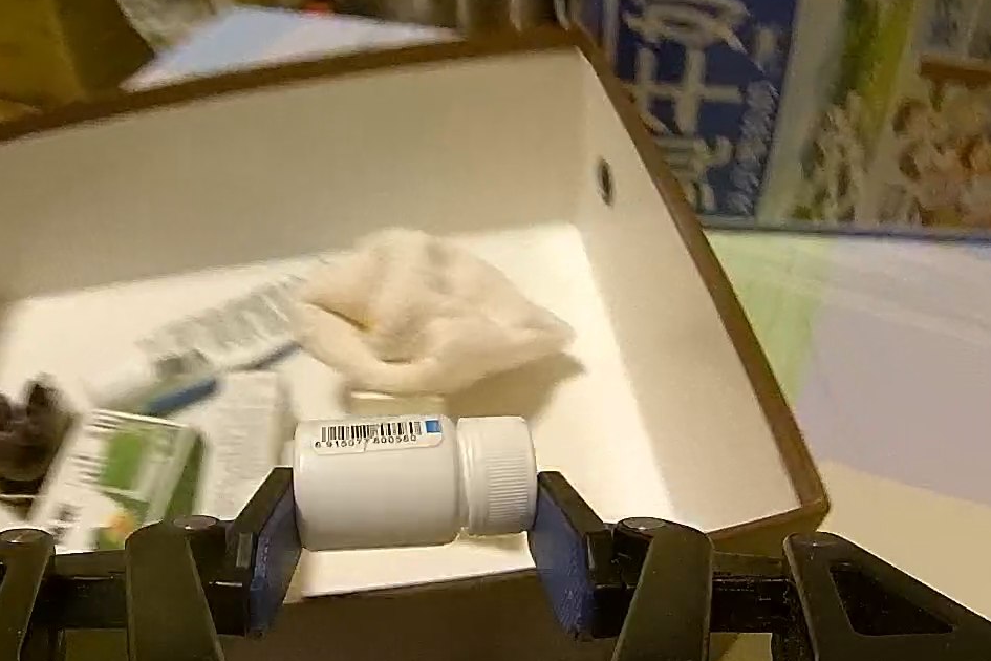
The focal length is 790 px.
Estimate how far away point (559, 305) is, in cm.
37.4
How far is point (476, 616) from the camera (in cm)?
17.4
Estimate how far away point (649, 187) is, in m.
0.276
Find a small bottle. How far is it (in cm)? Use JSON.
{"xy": [409, 476], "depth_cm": 13.0}
